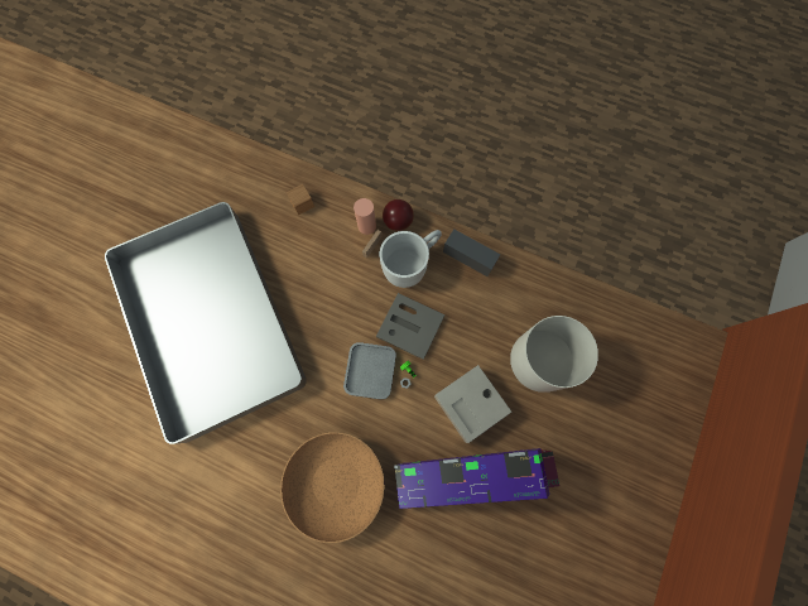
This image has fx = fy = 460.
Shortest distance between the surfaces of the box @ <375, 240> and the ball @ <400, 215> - 1.4 cm
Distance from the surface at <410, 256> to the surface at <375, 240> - 7.1 cm
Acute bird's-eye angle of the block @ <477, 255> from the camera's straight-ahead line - 58 deg
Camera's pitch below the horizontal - 75 deg
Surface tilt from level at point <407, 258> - 1 deg
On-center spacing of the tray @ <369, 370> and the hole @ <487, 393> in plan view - 19.6 cm
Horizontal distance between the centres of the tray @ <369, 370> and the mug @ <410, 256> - 19.7 cm
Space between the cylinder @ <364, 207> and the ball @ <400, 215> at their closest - 1.3 cm
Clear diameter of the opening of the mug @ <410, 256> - 7.5 cm
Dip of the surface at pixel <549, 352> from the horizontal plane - 0 deg
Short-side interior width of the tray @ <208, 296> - 22.5 cm
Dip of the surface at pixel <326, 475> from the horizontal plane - 0 deg
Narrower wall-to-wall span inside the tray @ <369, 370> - 7.2 cm
